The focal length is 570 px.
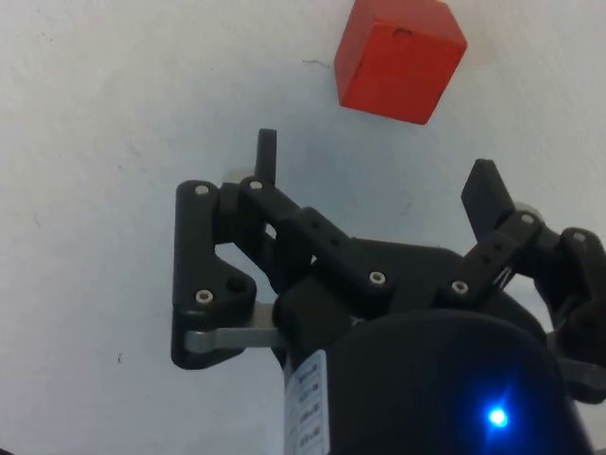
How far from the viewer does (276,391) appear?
1.905 ft

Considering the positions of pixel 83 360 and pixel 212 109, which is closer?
pixel 212 109

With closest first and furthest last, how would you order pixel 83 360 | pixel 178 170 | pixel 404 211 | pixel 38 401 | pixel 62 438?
pixel 178 170, pixel 404 211, pixel 83 360, pixel 38 401, pixel 62 438

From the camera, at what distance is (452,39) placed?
27.9cm

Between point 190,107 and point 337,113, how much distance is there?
9.0cm

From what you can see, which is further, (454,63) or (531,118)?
(531,118)

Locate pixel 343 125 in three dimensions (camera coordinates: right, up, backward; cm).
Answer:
(2.4, 7.1, -36.7)

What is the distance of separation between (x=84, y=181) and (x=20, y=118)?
5.6 cm

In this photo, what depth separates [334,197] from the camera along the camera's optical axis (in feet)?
1.34

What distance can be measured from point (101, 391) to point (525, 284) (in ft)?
1.34

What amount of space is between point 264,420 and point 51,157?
36.8 centimetres

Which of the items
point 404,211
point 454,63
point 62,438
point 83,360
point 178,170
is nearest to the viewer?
point 454,63

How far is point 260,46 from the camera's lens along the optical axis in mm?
328

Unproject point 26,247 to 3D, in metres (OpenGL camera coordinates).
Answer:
(-0.205, -0.008, -0.429)

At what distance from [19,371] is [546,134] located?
489 millimetres

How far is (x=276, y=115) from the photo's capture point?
35.9cm

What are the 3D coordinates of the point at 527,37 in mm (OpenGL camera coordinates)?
(128, 114, -332)

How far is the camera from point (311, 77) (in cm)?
34.3

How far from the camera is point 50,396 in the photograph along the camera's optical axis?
0.57 meters

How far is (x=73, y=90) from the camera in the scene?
13.47 inches

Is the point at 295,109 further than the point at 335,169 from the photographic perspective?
No

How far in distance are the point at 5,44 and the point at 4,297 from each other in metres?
0.23

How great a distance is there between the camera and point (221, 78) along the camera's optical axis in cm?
34.1
